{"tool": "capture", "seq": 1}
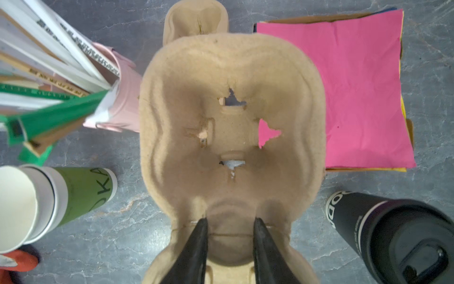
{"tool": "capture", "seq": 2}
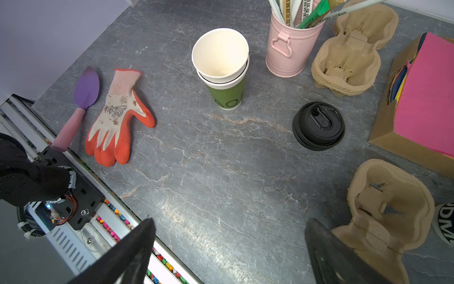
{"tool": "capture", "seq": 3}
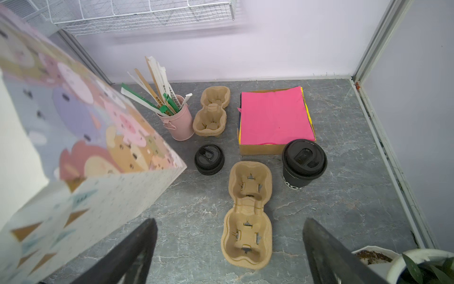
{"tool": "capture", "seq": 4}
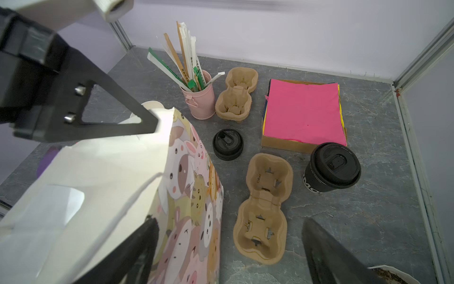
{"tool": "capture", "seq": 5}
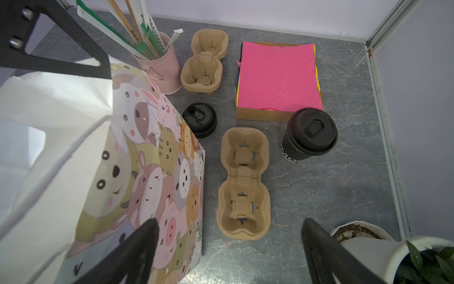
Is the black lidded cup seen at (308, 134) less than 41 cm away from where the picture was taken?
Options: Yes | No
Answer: Yes
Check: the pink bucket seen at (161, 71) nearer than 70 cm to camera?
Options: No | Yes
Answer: Yes
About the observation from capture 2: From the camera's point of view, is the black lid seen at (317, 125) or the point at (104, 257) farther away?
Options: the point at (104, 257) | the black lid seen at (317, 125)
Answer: the black lid seen at (317, 125)
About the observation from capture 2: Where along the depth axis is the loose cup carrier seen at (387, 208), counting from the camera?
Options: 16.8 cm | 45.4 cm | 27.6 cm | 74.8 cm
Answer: 27.6 cm
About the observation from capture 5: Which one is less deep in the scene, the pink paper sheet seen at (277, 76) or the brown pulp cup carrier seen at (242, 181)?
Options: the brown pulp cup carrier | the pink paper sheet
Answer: the brown pulp cup carrier
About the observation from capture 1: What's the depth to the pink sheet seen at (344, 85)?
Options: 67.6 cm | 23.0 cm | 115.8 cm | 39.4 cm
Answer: 23.0 cm
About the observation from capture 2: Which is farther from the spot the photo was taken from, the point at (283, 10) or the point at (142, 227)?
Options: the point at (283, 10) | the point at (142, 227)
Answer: the point at (283, 10)
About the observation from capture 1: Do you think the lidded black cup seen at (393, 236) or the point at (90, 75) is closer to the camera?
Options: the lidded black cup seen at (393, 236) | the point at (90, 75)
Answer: the lidded black cup seen at (393, 236)
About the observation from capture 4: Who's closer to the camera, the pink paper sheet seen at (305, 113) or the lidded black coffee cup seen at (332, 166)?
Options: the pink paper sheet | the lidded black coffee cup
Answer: the lidded black coffee cup
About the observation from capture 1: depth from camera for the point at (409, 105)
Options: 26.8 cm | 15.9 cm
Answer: 26.8 cm
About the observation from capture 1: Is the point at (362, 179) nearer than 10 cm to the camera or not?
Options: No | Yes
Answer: No
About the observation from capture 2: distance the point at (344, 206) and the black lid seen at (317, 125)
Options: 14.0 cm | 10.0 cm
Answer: 14.0 cm
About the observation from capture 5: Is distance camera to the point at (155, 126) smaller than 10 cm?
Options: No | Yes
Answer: No
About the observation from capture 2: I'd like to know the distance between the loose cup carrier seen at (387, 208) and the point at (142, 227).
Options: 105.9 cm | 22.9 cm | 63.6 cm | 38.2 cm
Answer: 38.2 cm
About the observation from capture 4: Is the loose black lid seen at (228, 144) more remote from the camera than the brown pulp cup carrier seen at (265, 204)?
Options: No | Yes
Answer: Yes
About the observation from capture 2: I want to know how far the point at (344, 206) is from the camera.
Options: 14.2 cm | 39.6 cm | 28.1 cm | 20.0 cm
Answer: 28.1 cm
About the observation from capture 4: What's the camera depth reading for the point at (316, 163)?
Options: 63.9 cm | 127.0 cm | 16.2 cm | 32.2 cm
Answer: 32.2 cm
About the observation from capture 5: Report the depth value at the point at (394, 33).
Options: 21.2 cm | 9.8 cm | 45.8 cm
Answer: 45.8 cm
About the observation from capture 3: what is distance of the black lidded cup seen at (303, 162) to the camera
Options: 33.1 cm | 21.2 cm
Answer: 33.1 cm
